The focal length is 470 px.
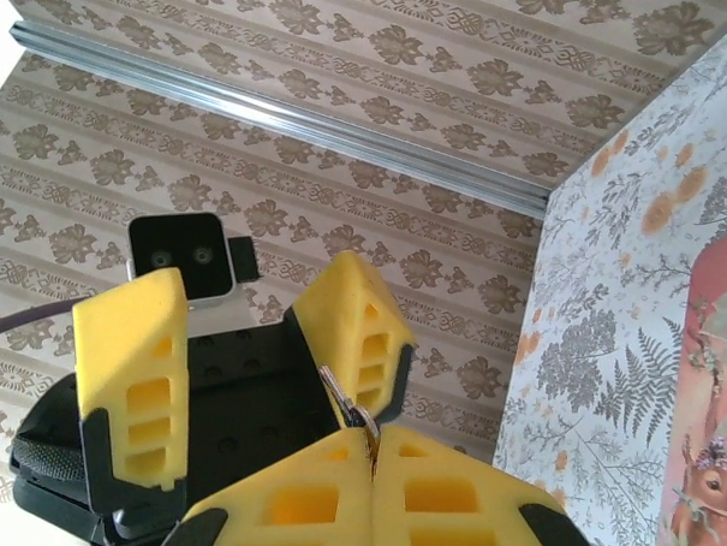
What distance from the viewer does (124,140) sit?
0.80 metres

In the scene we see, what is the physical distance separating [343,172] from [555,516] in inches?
30.84

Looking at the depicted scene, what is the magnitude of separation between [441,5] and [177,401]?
543 mm

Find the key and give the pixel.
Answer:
(346, 402)

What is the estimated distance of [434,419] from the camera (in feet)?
2.36

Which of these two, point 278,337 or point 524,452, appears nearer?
point 278,337

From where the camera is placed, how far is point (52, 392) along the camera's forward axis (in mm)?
235

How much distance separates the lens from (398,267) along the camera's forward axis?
77.8 cm

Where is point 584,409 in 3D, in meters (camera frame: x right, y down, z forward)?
(0.212, 0.131, 0.445)

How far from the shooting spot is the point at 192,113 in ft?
2.69

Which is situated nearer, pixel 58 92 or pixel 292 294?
pixel 292 294

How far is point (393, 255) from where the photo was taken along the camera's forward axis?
2.570 ft

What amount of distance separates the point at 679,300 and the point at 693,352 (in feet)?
0.59

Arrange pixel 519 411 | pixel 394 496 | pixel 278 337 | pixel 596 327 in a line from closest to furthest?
pixel 394 496
pixel 278 337
pixel 596 327
pixel 519 411

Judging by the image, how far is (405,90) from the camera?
684mm

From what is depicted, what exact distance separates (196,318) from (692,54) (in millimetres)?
561

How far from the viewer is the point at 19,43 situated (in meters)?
0.84

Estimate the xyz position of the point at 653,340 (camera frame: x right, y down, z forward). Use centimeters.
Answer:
(23.6, 5.5, 37.7)
